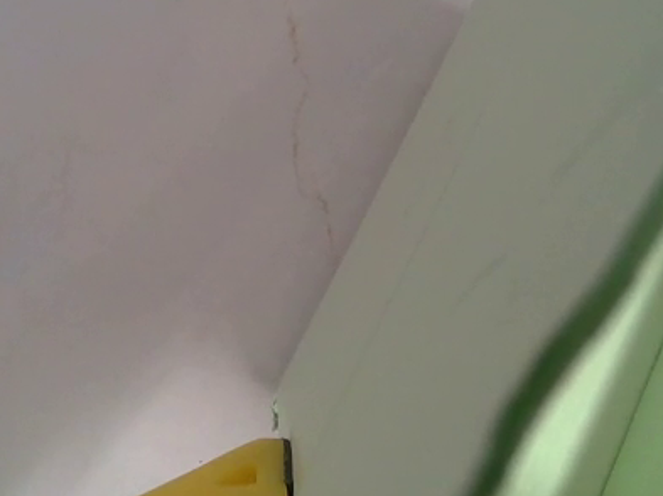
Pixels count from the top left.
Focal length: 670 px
Estimate the camera's range to point 252,184. Answer in inches.
=> approx. 8.6 inches
what is distance of point 10,417 to the camera
Answer in inches.
=> approx. 7.8 inches
Could you estimate how far point 41,363 is from the camera in inches?
=> approx. 8.0 inches
depth of point 599,373
Answer in inches.
=> approx. 8.1 inches
Checking: how far is point 616,458 from my camera right now in inches?
=> approx. 8.1 inches
